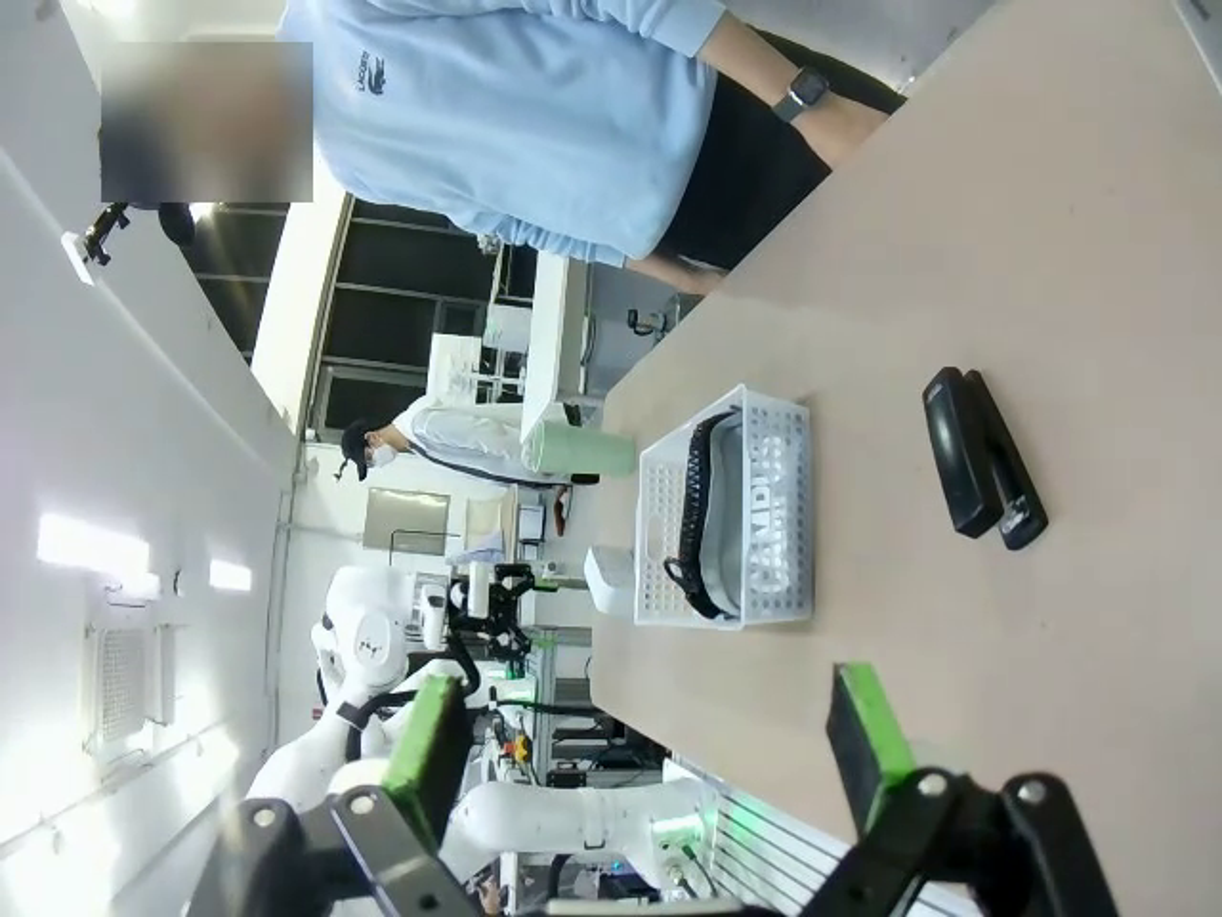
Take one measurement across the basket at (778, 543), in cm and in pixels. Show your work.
Physical size ≈ 21.2 cm
Edges: (723, 398), (723, 629)
Size in pixels = 629 - 398 = 231 px
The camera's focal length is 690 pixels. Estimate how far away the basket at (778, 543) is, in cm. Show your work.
Depth = focal length × physical size / size in pixels = 690 × 21.2 / 231 = 63.3 cm
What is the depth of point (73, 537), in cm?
192.8
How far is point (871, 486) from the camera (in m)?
0.52
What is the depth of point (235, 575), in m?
3.73
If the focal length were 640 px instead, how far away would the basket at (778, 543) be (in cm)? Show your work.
Depth = focal length × physical size / size in pixels = 640 × 21.2 / 231 = 58.7 cm
